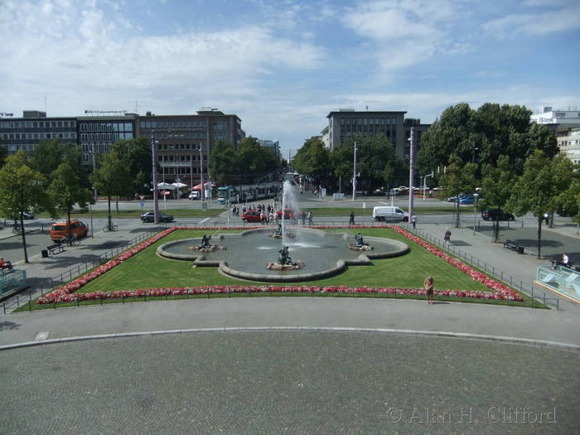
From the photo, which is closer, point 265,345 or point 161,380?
point 161,380

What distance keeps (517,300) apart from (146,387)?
54.8 feet

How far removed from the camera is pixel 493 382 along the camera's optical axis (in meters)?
13.0

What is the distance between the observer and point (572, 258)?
99.8ft

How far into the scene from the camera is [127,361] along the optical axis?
14.6 m

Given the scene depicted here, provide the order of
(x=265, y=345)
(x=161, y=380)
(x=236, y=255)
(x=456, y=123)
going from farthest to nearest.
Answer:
1. (x=456, y=123)
2. (x=236, y=255)
3. (x=265, y=345)
4. (x=161, y=380)

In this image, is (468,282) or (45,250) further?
(45,250)

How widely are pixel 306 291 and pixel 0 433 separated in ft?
44.9

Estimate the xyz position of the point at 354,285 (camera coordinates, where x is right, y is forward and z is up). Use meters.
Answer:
(3.40, 23.36, -3.59)

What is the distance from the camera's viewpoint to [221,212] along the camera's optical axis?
6431cm

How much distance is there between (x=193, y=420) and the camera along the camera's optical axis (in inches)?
440

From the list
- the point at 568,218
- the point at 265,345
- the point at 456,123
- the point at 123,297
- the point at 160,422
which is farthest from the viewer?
the point at 456,123

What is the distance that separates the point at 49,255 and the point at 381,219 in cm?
3388

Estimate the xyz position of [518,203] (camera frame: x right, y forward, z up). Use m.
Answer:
(15.67, 30.31, 0.97)

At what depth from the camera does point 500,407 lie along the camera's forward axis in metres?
11.7

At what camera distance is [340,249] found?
1297 inches

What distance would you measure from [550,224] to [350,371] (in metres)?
41.9

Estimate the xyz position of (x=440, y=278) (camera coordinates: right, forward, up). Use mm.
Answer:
(8484, 24906, -3459)

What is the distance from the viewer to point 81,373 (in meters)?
13.8

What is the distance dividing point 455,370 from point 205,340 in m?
8.73

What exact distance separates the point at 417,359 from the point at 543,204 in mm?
20123

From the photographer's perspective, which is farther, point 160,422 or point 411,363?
point 411,363

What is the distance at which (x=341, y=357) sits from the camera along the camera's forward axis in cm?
1473
